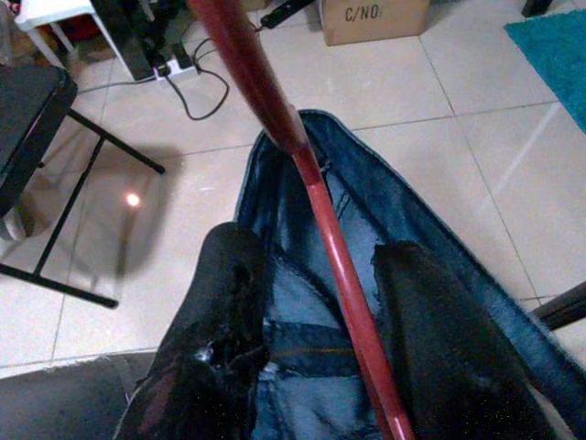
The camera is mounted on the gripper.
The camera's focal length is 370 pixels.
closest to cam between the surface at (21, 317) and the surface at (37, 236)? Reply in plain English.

That's the surface at (21, 317).

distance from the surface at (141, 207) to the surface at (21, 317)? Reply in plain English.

approx 37.9 centimetres

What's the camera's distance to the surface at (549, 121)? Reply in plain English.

It's 102.8 centimetres away.

